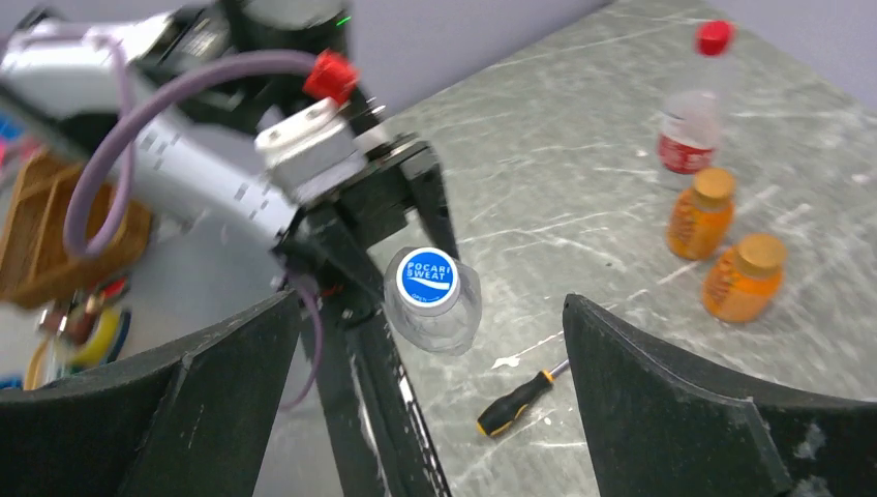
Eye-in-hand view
<question>which way would the red cap at (717, 30) have to go, left or right, to be in the middle of the frame horizontally?
A: left
B: right</question>
<answer>A</answer>
<question>Please state how far the red cap at (717, 30) has to travel left/right, up/down and forward/back, in directions relative to the camera, to get to the blue bottle cap at (427, 276).
A: left by 26.7 centimeters; up by 22.0 centimeters; back by 21.0 centimeters
B: left by 26.7 centimeters; down by 22.0 centimeters; back by 21.0 centimeters
C: right by 26.7 centimeters; up by 22.0 centimeters; back by 21.0 centimeters
D: right by 26.7 centimeters; down by 22.0 centimeters; back by 21.0 centimeters</question>
<answer>B</answer>
